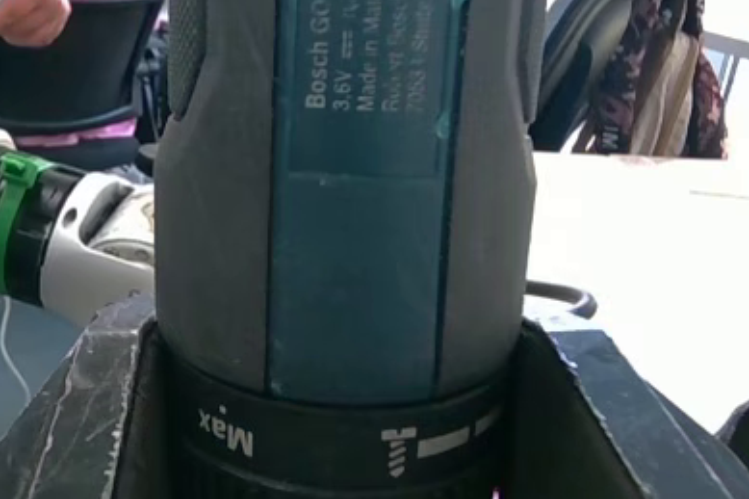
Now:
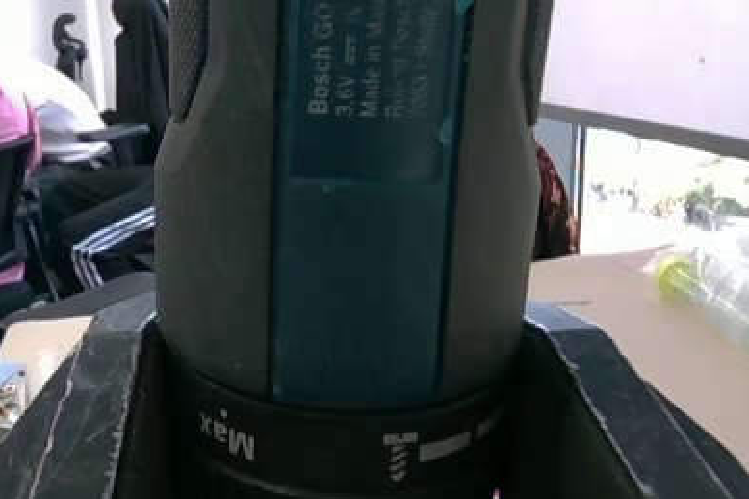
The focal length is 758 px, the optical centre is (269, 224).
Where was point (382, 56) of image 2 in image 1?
moved
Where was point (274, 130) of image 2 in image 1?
moved
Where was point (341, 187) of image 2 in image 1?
moved
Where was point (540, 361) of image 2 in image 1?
on the gripper
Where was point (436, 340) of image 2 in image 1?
on the gripper
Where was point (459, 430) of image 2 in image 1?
on the gripper
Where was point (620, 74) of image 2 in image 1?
out of view
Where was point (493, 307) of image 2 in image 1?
on the gripper
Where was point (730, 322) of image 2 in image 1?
out of view
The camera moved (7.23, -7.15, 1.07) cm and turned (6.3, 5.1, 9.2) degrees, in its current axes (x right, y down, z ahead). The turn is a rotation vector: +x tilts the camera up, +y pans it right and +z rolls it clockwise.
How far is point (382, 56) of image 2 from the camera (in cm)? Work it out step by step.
Same point in image 1: it moved, so can't triangulate
Depth by eye ≈ 6.1 cm
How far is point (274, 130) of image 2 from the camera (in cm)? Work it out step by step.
Same point in image 1: it moved, so can't triangulate
Depth by eye ≈ 6.3 cm
